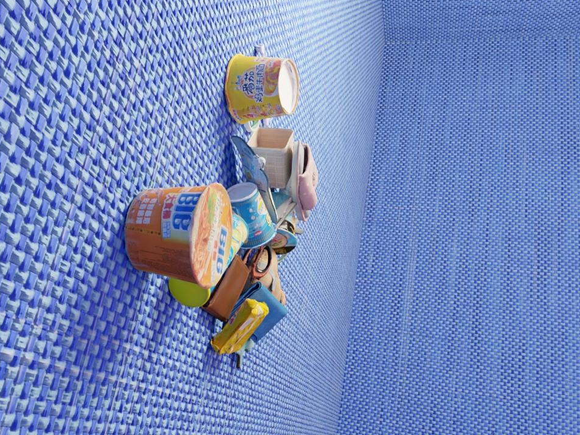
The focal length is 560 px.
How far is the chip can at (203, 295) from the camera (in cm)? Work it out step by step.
Edges: (247, 224), (174, 298)
True size across the line of sight ≈ 18.2 cm
Apparent size = √((247 - 174)² + (298 - 224)²) = 104 px
Depth = focal length · true size / apparent size = 560 · 18.2 / 104 = 98.0 cm
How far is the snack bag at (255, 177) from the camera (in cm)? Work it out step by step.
Edges: (243, 139), (274, 223)
True size across the line of sight ≈ 18.4 cm
Apparent size = √((274 - 243)² + (223 - 139)²) = 90 px
Depth = focal length · true size / apparent size = 560 · 18.4 / 90 = 114.5 cm
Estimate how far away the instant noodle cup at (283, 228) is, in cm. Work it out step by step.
Edges: (283, 192), (279, 254)
True size across the line of sight ≈ 14.5 cm
Apparent size = √((283 - 279)² + (254 - 192)²) = 62 px
Depth = focal length · true size / apparent size = 560 · 14.5 / 62 = 131.0 cm
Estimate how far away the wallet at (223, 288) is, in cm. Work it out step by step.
Edges: (245, 263), (212, 315)
True size across the line of sight ≈ 12.0 cm
Apparent size = √((245 - 212)² + (315 - 263)²) = 62 px
Depth = focal length · true size / apparent size = 560 · 12.0 / 62 = 108.4 cm
